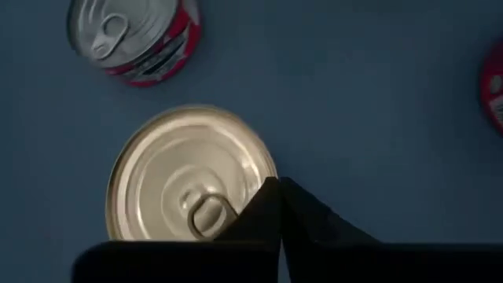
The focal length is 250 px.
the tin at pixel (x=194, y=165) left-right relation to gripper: left
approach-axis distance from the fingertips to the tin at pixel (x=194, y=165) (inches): 0.7
